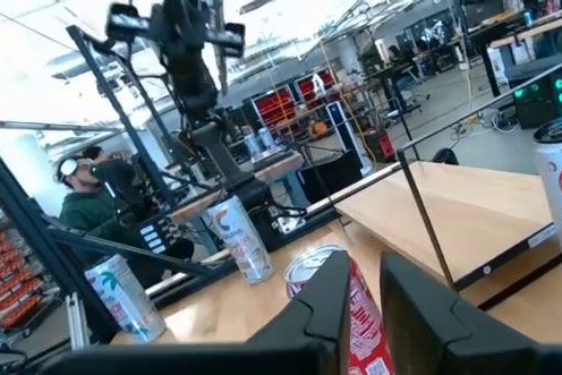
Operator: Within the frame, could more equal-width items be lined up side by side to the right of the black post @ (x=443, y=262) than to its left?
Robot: No
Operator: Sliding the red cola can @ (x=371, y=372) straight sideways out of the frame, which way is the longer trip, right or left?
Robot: Left
